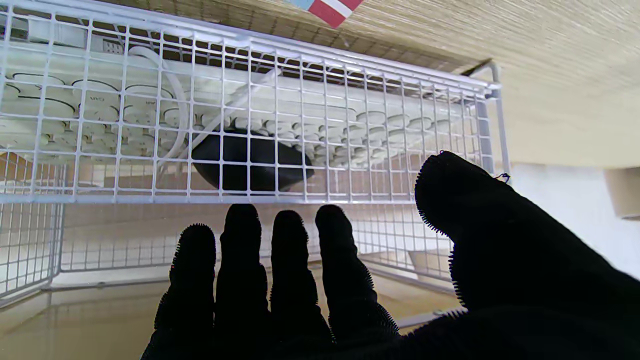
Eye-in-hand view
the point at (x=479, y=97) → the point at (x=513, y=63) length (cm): 4.6
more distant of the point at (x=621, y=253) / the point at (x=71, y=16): point at (x=621, y=253)
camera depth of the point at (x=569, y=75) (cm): 22.6
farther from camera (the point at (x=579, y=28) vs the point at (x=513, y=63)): point at (x=513, y=63)
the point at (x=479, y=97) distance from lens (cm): 19.4
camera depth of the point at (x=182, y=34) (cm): 12.4
